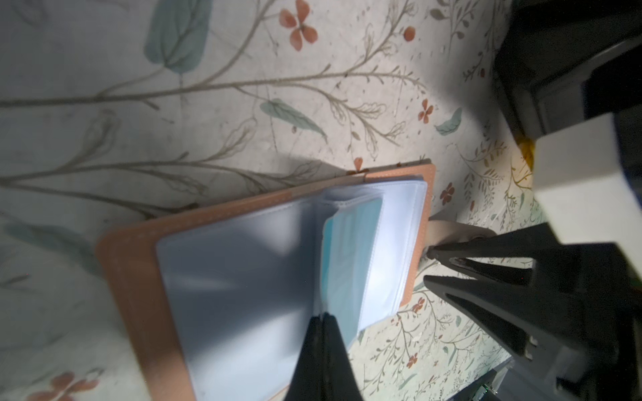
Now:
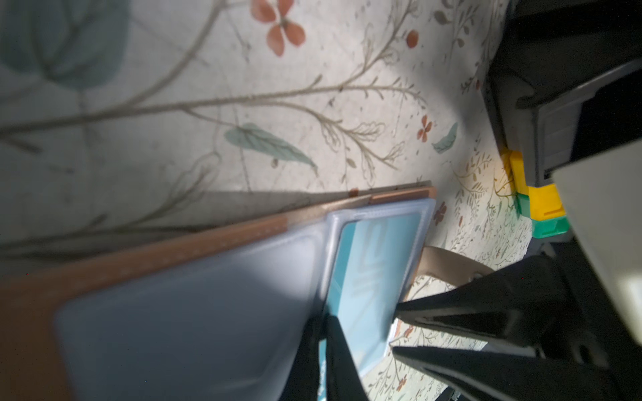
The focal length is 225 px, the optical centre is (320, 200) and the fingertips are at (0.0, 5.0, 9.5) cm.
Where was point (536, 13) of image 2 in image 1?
[541, 3]
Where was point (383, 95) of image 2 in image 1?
[383, 80]
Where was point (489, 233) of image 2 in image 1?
[509, 225]
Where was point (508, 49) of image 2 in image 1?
[513, 38]
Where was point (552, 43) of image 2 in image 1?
[554, 30]
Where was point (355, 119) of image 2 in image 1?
[358, 100]
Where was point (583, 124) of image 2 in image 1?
[590, 105]
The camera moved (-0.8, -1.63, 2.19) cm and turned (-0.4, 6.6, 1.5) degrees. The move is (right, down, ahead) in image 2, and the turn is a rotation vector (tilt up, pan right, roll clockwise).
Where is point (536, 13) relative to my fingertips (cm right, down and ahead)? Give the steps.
Same point in image 1: (541, 3)
Lens distortion: small
Without the rotation = (541, 3) rotated by (0.4, -6.6, -1.5) degrees = (492, 14)
Disparity in x = 492 - 536 = -44 px
Pixels from centre = 492 - 320 = 172 px
Depth = (focal length × move right - pixels from centre × move ahead) / disparity = (225 × (-0.8) - 172 × 2.19) / (-44) = (-180 - 376.68) / (-44) = -556.68 / (-44) = 12.7 cm
Right of the camera ≈ 12.2 cm
Down from the camera ≈ -9.9 cm
Offset = (right, down, depth) - fingertips = (12.2, -9.9, 12.7) - (0.0, 5.0, 9.5) = (12.2, -14.9, 3.2) cm
Between the fingers? no
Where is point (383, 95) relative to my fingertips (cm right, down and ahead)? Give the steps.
Same point in image 1: (383, 80)
Lens distortion: small
Without the rotation = (383, 80) rotated by (0.4, -6.6, -1.5) degrees = (353, 80)
Disparity in x = 353 - 383 = -30 px
Pixels from centre = 353 - 320 = 33 px
Depth = (focal length × move right - pixels from centre × move ahead) / disparity = (225 × (-0.8) - 33 × 2.19) / (-30) = (-180 - 72.27) / (-30) = -252.27 / (-30) = 8.4 cm
Right of the camera ≈ 2.4 cm
Down from the camera ≈ -3.7 cm
Offset = (right, down, depth) - fingertips = (2.4, -3.7, 8.4) - (0.0, 5.0, 9.5) = (2.4, -8.7, -1.1) cm
Between the fingers? no
